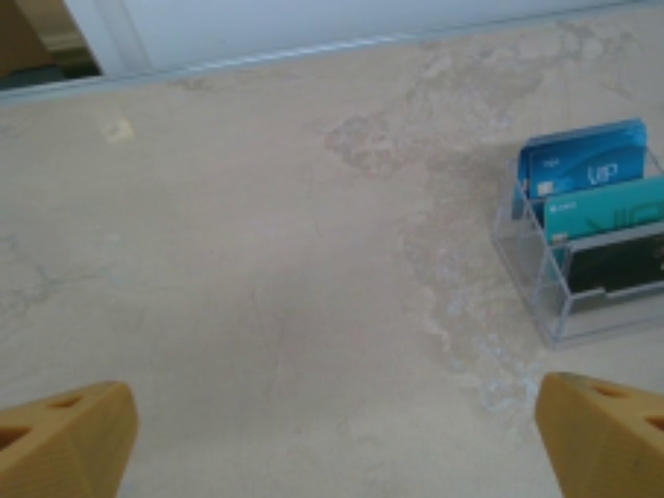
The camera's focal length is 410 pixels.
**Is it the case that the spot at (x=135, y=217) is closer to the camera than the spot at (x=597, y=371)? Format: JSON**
{"estimate": false}

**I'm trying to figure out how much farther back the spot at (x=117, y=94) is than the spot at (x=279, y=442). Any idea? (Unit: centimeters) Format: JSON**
{"estimate_cm": 20}

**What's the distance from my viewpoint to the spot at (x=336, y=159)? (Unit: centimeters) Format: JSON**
{"estimate_cm": 38}

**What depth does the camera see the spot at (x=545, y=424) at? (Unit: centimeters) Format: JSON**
{"estimate_cm": 9}

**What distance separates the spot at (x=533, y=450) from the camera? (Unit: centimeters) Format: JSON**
{"estimate_cm": 24}

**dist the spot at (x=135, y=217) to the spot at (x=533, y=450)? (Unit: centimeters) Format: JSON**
{"estimate_cm": 34}

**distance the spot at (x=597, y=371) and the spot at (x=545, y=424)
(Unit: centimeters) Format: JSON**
{"estimate_cm": 22}

